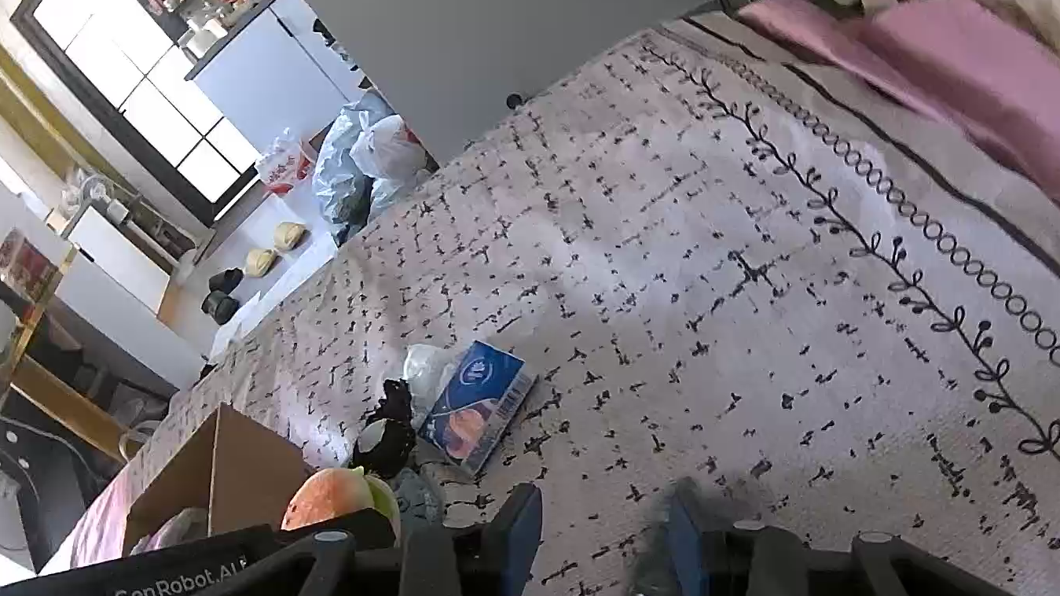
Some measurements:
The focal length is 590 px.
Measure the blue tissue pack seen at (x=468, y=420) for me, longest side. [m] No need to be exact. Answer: 0.07 m
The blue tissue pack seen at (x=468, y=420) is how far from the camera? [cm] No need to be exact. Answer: 33 cm
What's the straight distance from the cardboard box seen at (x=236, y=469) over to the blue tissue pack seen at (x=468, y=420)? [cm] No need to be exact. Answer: 16 cm
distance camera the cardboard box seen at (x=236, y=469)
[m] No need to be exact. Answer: 0.31 m
